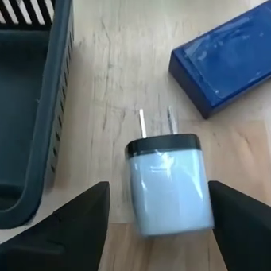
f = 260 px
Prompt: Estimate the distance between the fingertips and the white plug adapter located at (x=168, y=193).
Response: Approximately 20 mm.

